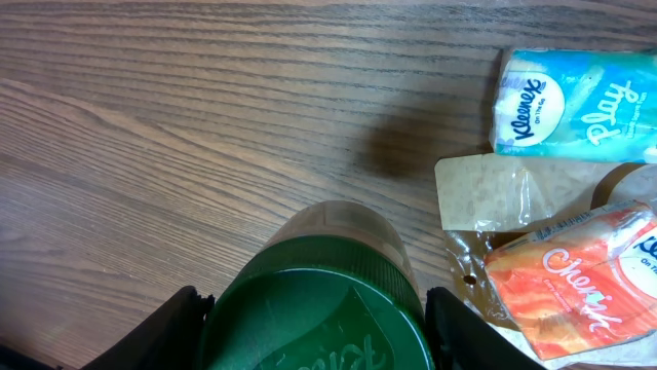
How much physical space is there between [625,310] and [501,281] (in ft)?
0.158

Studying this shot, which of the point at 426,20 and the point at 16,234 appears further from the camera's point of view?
the point at 16,234

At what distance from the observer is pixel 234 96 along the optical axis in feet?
0.740

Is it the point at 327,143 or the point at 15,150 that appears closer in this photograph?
the point at 327,143

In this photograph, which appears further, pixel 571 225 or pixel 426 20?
pixel 426 20

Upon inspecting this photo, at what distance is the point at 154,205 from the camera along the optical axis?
28.1 centimetres

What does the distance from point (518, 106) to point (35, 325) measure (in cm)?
55.2

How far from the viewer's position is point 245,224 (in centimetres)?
26.0

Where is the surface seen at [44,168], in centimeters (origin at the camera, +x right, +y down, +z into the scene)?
(-25.7, -1.4, 30.2)

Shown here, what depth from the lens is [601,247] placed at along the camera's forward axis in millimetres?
142

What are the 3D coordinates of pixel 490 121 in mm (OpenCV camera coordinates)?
(93, -35, 188)

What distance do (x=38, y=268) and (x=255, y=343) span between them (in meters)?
0.414

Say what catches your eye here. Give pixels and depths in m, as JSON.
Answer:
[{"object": "cap", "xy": [319, 307], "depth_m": 0.077}, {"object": "tissue pack", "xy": [570, 103], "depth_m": 0.150}, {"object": "orange packet", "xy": [575, 278], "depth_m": 0.149}]

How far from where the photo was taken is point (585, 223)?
0.491ft

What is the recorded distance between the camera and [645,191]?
0.169 meters

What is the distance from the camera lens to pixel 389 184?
0.217 meters

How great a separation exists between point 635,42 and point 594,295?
122 mm

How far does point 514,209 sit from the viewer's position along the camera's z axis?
0.599ft
